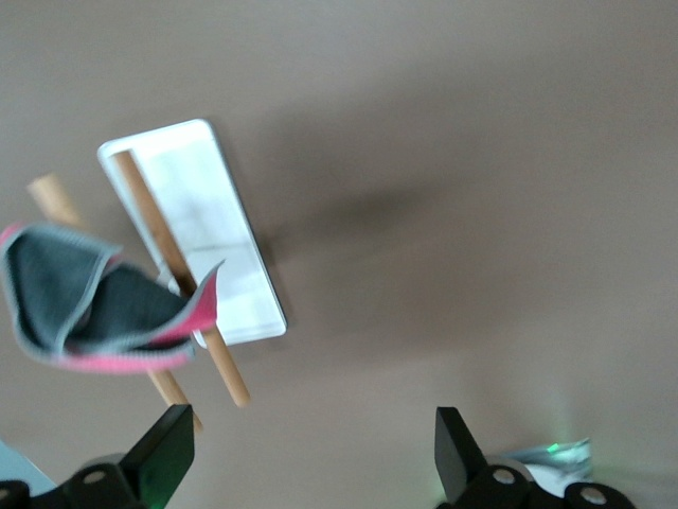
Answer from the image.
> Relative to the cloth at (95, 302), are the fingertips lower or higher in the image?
In the image, the fingertips appear lower than the cloth at (95, 302).
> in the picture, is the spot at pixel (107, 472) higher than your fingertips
No.
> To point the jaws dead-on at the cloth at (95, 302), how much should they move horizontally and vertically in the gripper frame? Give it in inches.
The gripper should go 6in to the left and 1in up.
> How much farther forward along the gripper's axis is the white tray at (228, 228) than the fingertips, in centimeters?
Still 25cm.
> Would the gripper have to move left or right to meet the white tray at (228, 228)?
From what I can see, left.
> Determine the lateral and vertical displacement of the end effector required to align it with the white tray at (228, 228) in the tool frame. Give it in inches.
Shift 4in to the left and 3in up.
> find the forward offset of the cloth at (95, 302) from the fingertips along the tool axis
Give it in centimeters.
10cm along the approach axis.
